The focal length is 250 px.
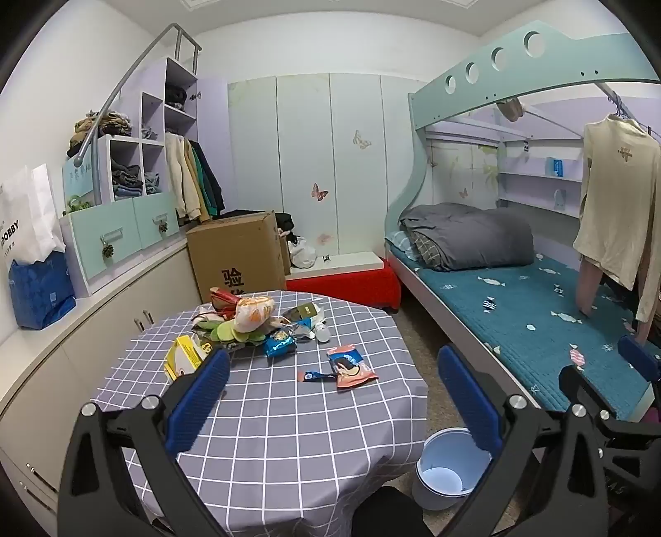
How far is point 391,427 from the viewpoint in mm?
261

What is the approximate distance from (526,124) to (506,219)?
94.7cm

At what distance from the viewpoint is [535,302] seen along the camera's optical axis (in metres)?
0.932

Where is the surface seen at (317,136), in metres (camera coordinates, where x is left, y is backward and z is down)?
(0.109, -1.656, -1.023)

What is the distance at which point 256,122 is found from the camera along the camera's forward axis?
61.67 inches

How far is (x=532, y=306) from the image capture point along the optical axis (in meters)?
0.911

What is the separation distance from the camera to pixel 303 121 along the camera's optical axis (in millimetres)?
1605

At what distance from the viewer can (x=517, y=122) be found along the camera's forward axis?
1.401 meters

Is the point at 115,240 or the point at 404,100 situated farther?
the point at 404,100

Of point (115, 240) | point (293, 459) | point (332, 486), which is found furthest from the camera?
point (115, 240)

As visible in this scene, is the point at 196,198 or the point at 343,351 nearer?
the point at 343,351

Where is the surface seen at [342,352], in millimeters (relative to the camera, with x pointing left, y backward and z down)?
(-15, -399, 123)

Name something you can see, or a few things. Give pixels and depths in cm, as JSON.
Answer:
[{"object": "table", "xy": [289, 434], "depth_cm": 26.1}, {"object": "orange wrapper", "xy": [351, 366], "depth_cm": 36.3}]

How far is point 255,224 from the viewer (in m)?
1.149

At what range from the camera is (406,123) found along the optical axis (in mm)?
1663

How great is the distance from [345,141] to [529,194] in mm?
1555

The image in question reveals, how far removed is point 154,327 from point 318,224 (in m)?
1.518

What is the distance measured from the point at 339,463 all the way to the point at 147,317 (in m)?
0.908
